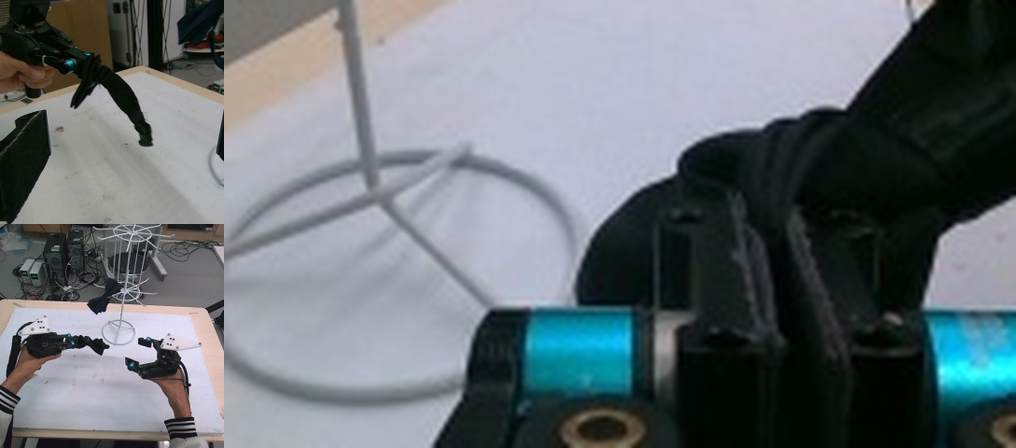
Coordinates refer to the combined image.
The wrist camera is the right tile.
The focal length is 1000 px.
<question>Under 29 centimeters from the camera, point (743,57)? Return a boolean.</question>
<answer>False</answer>
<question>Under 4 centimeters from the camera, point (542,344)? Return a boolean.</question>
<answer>False</answer>
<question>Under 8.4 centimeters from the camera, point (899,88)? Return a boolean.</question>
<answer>False</answer>
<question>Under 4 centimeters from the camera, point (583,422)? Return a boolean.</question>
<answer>False</answer>
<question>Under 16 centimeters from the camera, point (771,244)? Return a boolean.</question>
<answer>True</answer>
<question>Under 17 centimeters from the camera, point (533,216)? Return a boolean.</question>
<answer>False</answer>
